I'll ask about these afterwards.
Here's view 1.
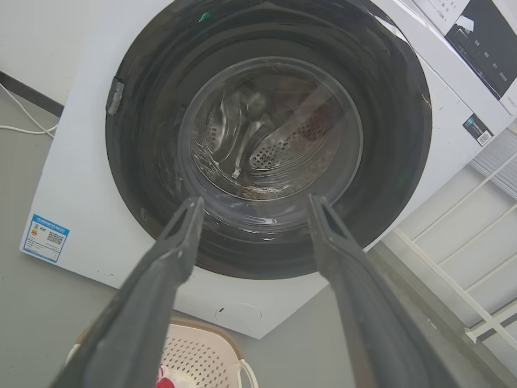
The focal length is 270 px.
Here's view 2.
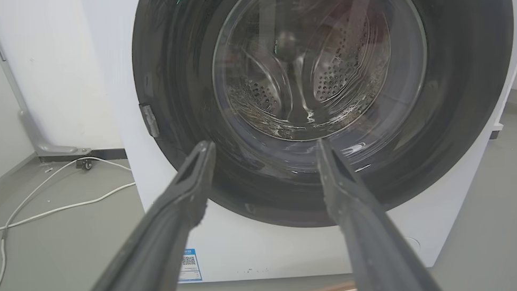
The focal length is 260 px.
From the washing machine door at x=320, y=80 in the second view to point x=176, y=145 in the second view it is 25.1 centimeters.
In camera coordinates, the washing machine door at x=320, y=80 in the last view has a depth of 42.5 centimeters.
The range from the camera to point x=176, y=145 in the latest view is 38.4 centimeters.
